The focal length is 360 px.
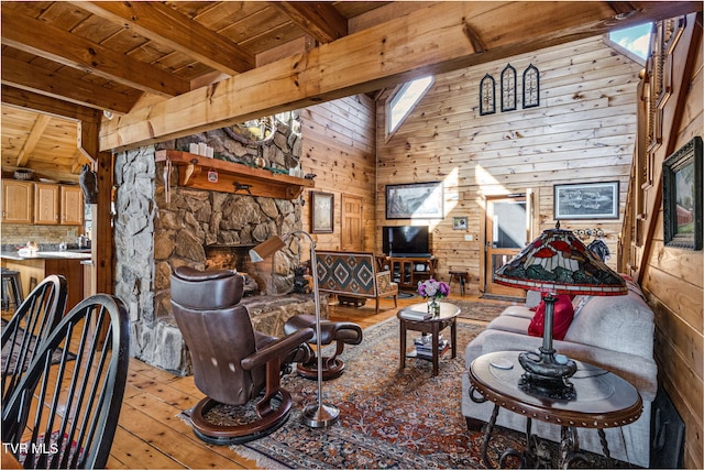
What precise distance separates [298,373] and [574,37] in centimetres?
297

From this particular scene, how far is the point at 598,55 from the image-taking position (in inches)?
239

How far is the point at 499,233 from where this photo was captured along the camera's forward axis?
22.9 ft

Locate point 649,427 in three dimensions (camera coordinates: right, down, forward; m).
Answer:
(1.53, 0.99, 1.84)

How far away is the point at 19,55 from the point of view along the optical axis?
273 centimetres

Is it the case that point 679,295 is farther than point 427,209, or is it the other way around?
point 427,209

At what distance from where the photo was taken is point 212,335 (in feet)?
6.85

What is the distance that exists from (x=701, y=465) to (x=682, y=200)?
1.16 metres

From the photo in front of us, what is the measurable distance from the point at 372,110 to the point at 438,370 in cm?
661

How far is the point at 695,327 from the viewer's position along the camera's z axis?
5.25 ft

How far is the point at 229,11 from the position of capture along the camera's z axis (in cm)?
212

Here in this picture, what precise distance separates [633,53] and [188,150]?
22.6 ft

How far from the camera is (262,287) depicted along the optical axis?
15.3 ft

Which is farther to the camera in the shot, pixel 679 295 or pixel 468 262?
pixel 468 262

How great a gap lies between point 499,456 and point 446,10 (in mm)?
2337

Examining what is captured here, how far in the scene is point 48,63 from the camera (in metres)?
2.83

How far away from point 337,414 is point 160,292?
2127 millimetres

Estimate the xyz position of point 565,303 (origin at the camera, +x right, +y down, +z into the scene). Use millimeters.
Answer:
(1453, 463, 2443)

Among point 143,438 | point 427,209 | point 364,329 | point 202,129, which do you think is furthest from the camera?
point 427,209

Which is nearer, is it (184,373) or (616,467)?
(616,467)

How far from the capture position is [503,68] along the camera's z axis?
23.1ft

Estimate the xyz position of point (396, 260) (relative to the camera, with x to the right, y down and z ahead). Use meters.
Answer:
(0.93, 0.53, 7.51)

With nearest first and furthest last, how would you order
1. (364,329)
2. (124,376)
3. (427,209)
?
(124,376), (364,329), (427,209)
